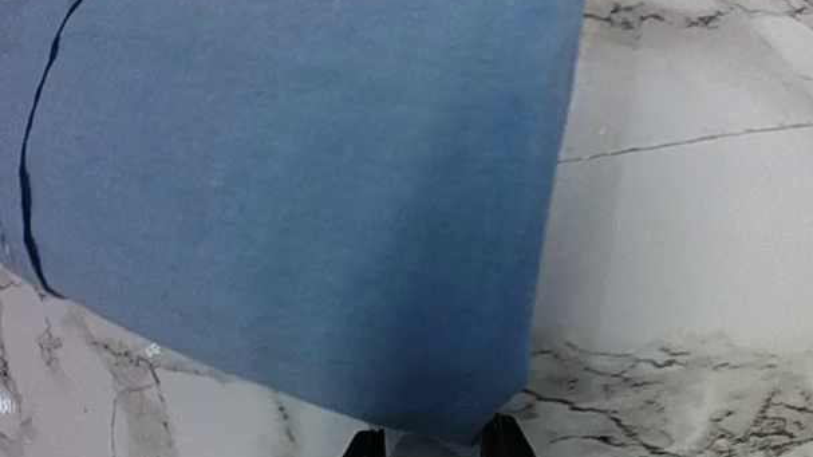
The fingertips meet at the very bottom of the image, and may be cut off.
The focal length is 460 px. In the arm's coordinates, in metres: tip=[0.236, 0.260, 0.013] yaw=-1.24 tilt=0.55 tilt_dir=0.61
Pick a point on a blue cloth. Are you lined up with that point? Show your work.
Blue cloth: at (299, 122)
Going straight down, the gripper lands at: (425, 441)
Error right in the picture ≈ -0.028 m
Error up in the picture ≈ 0.074 m
Picture right, in the arm's axes = (cos(yaw), sin(yaw)) = (cos(-1.24), sin(-1.24)) = (0.325, -0.946)
Picture up, in the arm's axes = (-sin(yaw), cos(yaw)) = (0.946, 0.325)
Move = error right × picture right + error up × picture up = -0.028 × (0.325, -0.946) + 0.074 × (0.946, 0.325) = (0.061, 0.051) m
New position = tip + move = (0.236, 0.260) + (0.061, 0.051) = (0.297, 0.311) m
Distance to move = √(0.061² + 0.051²) = 0.080 m
Lined up (within 0.02 m)? 0.080 ≥ 0.02, so no
